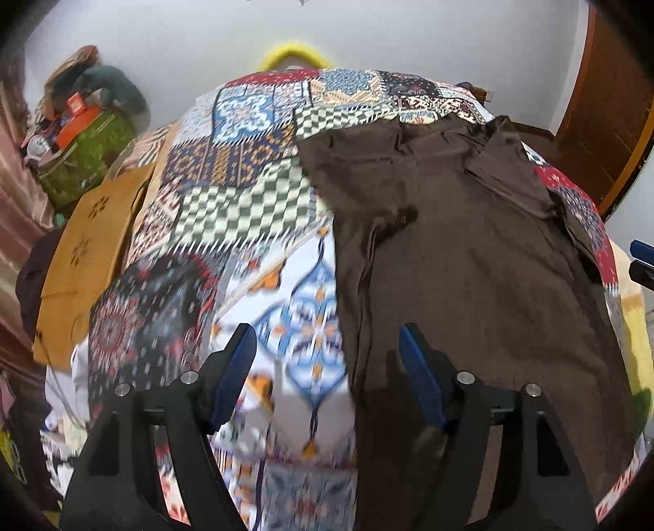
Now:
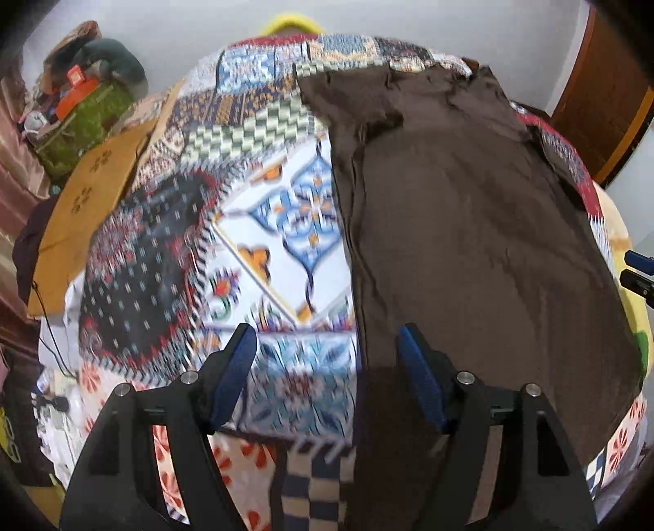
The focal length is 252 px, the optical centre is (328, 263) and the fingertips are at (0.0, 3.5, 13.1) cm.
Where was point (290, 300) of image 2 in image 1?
[295, 437]
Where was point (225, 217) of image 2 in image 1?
[223, 331]
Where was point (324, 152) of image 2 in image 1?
[327, 253]
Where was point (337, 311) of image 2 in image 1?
[340, 452]
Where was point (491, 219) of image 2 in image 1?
[504, 335]
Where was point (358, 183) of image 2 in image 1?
[364, 318]
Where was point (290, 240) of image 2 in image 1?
[293, 369]
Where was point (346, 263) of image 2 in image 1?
[349, 402]
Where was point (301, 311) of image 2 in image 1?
[306, 447]
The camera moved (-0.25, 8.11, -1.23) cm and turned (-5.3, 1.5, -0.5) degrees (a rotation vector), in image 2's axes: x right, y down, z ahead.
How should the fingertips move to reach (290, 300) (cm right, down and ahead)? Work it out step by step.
Match in image 1: (295, 437)
Lens distortion: too large to triangulate
Depth ~ 16.6 cm
Right of the camera = (x - centre x) * depth / focal length = (290 - 328) * 16.6 / 252 = -2.5 cm
Down from the camera = (y - centre y) * depth / focal length = (300 - 263) * 16.6 / 252 = 2.4 cm
Offset = (right, down, depth) - fingertips = (-2.5, 2.4, 16.6) - (0.0, 3.5, 13.1) = (-2.5, -1.1, 3.5) cm
Between the fingers? no
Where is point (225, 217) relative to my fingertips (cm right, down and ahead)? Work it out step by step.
Match in image 1: (223, 331)
Lens distortion: too large to triangulate
Depth ~ 21.4 cm
Right of the camera ~ -9.4 cm
Down from the camera ~ -4.2 cm
Offset = (right, down, depth) - fingertips = (-9.4, -4.2, 21.4) - (0.0, 3.5, 13.1) = (-9.4, -7.7, 8.3) cm
Between the fingers? no
